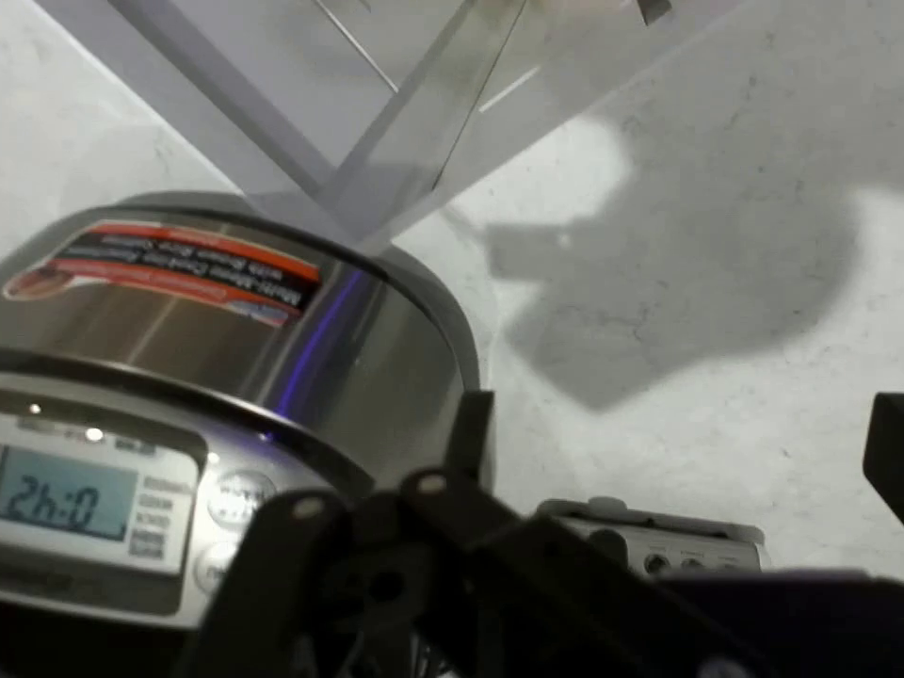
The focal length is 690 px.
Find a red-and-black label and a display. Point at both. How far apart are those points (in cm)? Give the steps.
Red-and-black label: pixel (169, 268), depth ~ 25.9 cm
Display: pixel (59, 500), depth ~ 21.5 cm
Difference in the image plane ~ 7.7 cm
Depth difference = 25.9 - 21.5 = 4.4 cm
Straight-line distance = sqrt(difference in the image plane**2 + depth difference**2) = sqrt(7.7**2 + 4.4**2) = 8.9 cm
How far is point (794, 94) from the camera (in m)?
0.284
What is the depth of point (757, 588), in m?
0.093
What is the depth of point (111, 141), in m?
0.320
